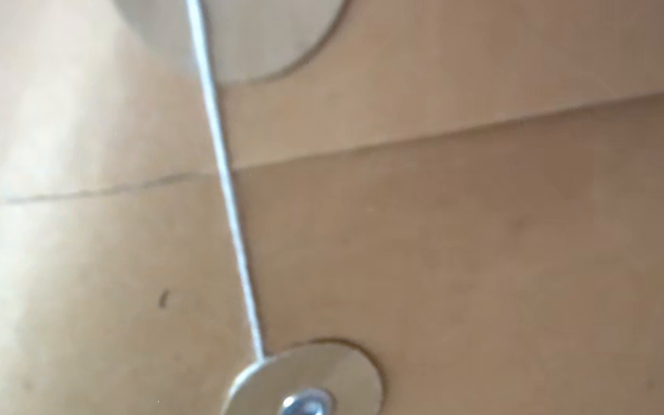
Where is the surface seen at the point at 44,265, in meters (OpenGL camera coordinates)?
(-0.038, -0.007, -0.068)

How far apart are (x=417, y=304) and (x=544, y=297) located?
17 mm

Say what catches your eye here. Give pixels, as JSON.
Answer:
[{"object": "white string", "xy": [226, 188]}]

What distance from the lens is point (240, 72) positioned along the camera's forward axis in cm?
6.1

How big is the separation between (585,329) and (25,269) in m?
0.076

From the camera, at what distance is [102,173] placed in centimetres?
6.4

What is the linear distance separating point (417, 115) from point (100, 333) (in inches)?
1.94

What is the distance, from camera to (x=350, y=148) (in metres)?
0.064

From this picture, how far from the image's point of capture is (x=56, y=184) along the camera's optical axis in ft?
0.214

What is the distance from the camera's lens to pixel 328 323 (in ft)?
0.234

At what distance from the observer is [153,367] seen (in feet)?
0.236

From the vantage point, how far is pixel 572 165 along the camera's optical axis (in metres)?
0.066

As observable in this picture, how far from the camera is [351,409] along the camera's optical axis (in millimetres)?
75

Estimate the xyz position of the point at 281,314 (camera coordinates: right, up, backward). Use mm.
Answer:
(-7, -13, -70)
